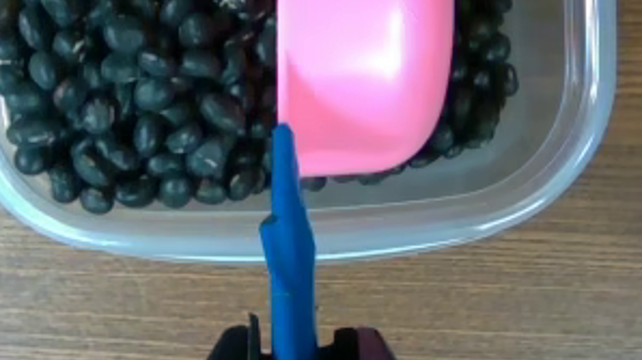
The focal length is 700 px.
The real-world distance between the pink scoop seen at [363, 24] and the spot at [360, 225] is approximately 56 millimeters.
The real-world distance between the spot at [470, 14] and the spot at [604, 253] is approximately 97 millimeters.
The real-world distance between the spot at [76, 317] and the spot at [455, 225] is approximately 147 millimeters.
